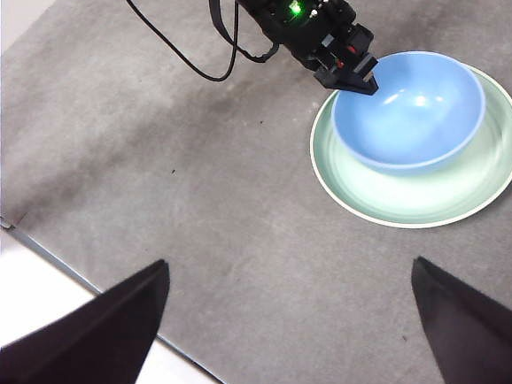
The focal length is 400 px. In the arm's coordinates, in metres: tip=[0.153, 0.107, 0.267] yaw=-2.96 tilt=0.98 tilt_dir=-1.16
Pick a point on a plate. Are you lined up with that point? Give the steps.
Plate: at (425, 198)
Where the gripper would land if lowered straight down: (384, 373)
Gap right in the picture ≈ 0.057 m
Gap up in the picture ≈ 0.147 m
Picture right, in the arm's axes = (cos(yaw), sin(yaw)) = (cos(-2.96), sin(-2.96)) = (-0.984, -0.181)
Picture up, in the arm's axes = (-sin(yaw), cos(yaw)) = (0.181, -0.984)
Move = gap right × picture right + gap up × picture up = 0.057 × (-0.984, -0.181) + 0.147 × (0.181, -0.984) = (-0.029, -0.155) m
Target = tip + move = (0.153, 0.107) + (-0.029, -0.155) = (0.124, -0.048) m
Distance to move = √((-0.029)² + (-0.155)²) = 0.158 m
Lined up (within 0.02 m)? 0.158 ≥ 0.02, so no
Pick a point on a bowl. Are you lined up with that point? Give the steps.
Bowl: at (407, 107)
Where the gripper would land if lowered straight down: (384, 373)
Gap right in the picture ≈ 0.057 m
Gap up in the picture ≈ 0.256 m
Picture right, in the arm's axes = (cos(yaw), sin(yaw)) = (cos(-2.96), sin(-2.96)) = (-0.984, -0.181)
Picture up, in the arm's axes = (-sin(yaw), cos(yaw)) = (0.181, -0.984)
Move = gap right × picture right + gap up × picture up = 0.057 × (-0.984, -0.181) + 0.256 × (0.181, -0.984) = (-0.010, -0.262) m
Target = tip + move = (0.153, 0.107) + (-0.010, -0.262) = (0.143, -0.155) m
Distance to move = √((-0.010)² + (-0.262)²) = 0.262 m
Lined up (within 0.02 m)? 0.262 ≥ 0.02, so no
